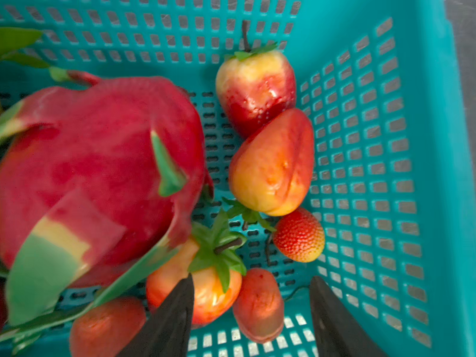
- Should a hand pushing the speckled red fruit near column 300, row 234 toward the gripper rest on its right side, camera's view?
- yes
- If they were matching objects, which would take up fewer pixels in this wrist-camera shot, the speckled red fruit near column 300, row 234 or the dragon fruit near column 101, row 166?
- the speckled red fruit
- If the arm reached for the image centre instead of the dragon fruit near column 101, row 166, which way would it need to shift to reach the dragon fruit near column 101, row 166, left or right?
- left
- Which border of the frame, left or right, lies furthest from the teal basket near column 369, row 52?
- left
- If I want to set a napkin beside the dragon fruit near column 101, row 166 on the side facing the speckled red fruit near column 300, row 234, which side of the dragon fruit near column 101, row 166 is that in the image, left or right?
- right
- If an editor dragged the two together until they overlapped, respecting occlusion by depth, which of the dragon fruit near column 101, row 166 or the speckled red fruit near column 300, row 234 would stay fully visible?
- the dragon fruit
